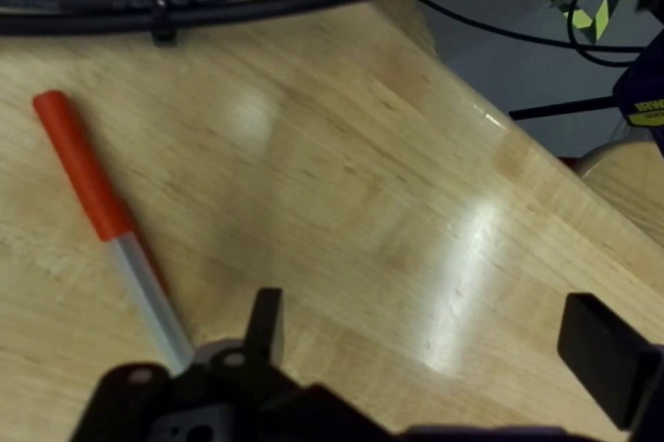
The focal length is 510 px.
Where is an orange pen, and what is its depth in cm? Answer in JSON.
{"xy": [105, 207], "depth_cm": 14.4}
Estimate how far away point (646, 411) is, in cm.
9.1
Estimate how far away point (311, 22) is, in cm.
16.3
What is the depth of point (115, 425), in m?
0.09
